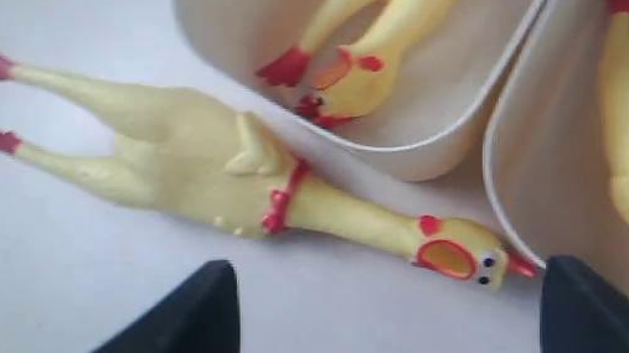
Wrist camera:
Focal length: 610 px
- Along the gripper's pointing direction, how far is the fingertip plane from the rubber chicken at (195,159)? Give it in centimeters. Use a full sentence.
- The fingertips would come level with the rubber chicken at (195,159) after a forward move of 25.2 centimeters.
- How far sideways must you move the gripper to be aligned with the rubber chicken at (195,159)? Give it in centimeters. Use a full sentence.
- Measured sideways from the fingers, the position of the rubber chicken at (195,159) is 11.8 centimeters left.
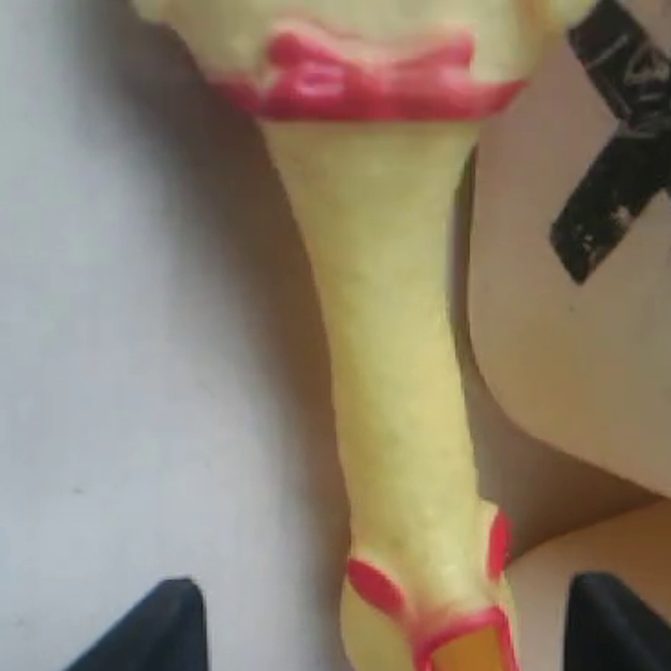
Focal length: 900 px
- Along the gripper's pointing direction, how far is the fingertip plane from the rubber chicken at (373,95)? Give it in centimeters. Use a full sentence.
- The fingertips would come level with the rubber chicken at (373,95) after a forward move of 3.6 centimeters.
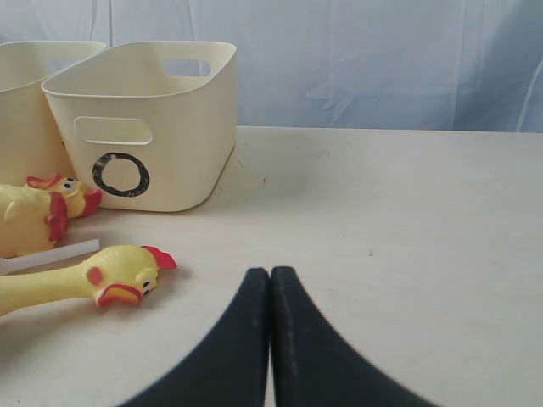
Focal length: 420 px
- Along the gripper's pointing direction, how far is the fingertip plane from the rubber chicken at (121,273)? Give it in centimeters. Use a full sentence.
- The fingertips would come level with the rubber chicken at (121,273) after a forward move of 20.3 centimeters.
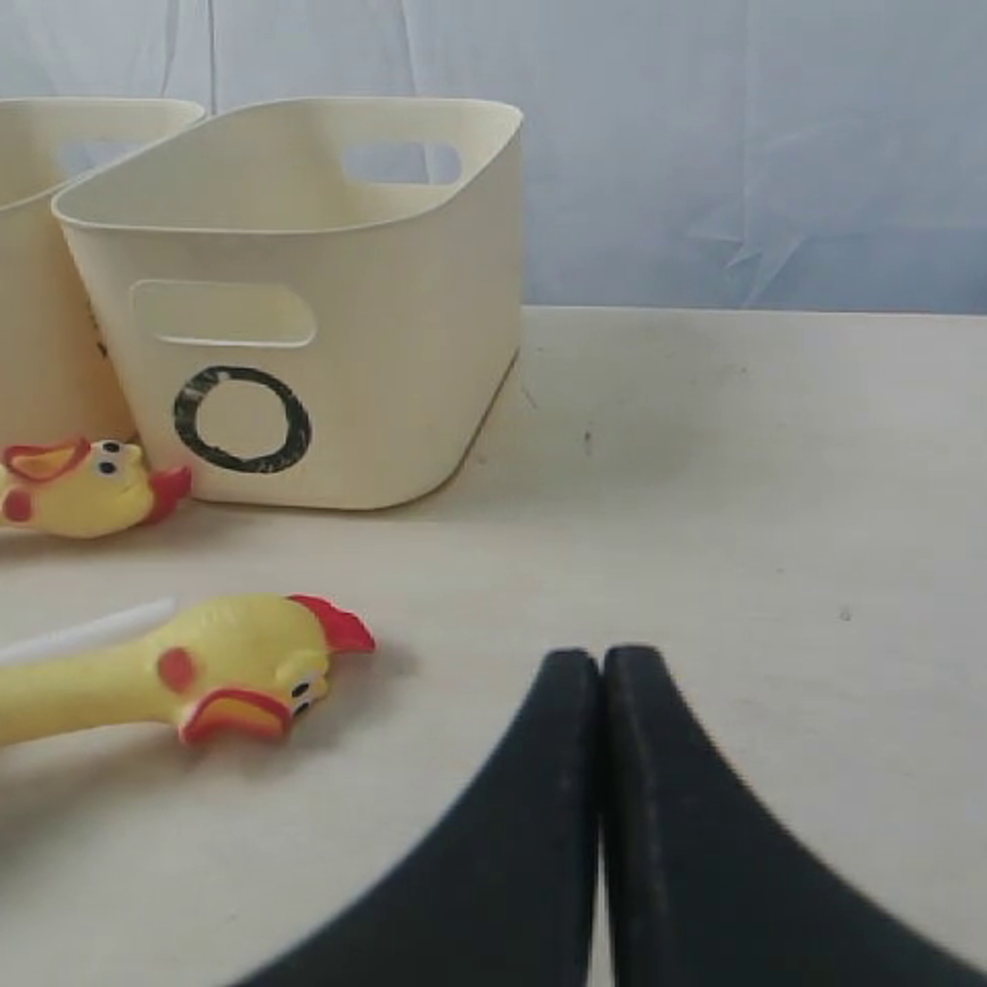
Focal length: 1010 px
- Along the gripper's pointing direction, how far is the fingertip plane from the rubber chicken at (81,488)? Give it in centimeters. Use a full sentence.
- The fingertips would come level with the rubber chicken at (81,488) after a forward move of 31.5 centimeters.
